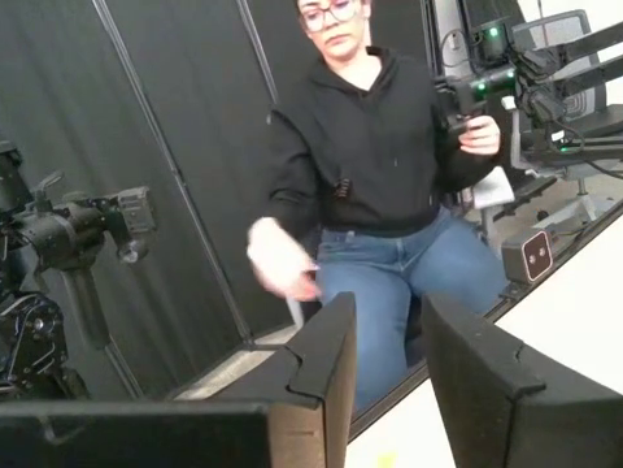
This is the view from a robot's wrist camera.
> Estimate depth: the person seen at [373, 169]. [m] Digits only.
0.85
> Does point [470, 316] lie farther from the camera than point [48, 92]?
No
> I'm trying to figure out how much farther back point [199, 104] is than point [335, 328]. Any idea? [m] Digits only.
1.75
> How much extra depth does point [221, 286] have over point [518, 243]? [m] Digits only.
1.56
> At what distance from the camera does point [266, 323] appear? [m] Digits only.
2.10
